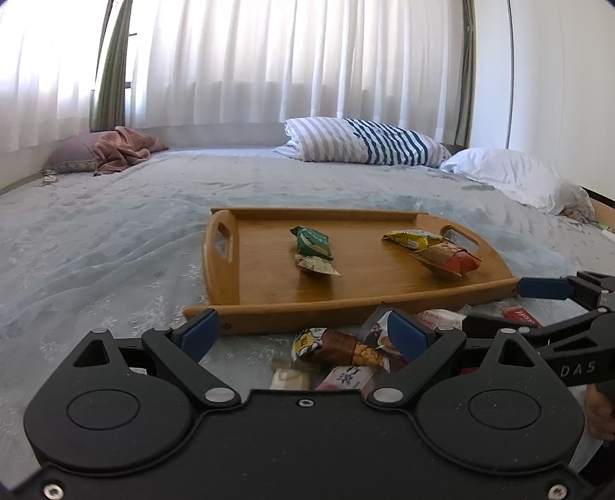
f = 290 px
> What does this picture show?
It shows a wooden tray holding a few snack packets on a bed, with more packets lying in front of it near a black gripper.
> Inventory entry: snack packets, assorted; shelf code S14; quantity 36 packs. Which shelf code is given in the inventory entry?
The shelf code given is S14.
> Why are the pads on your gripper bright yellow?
They're blue, not yellow.
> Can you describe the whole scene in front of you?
A brown wooden tray with a few colourful packets in it sits on a bed with a grey, wrinkled cover, and more packets lie in front of the tray. Pillows rest towards the back of the bed, with pale curtains behind them. Black gripper parts with blue pads fill the bottom of the view, and another black device with a hand beside it is at the right.
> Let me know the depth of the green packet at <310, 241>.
32.2cm
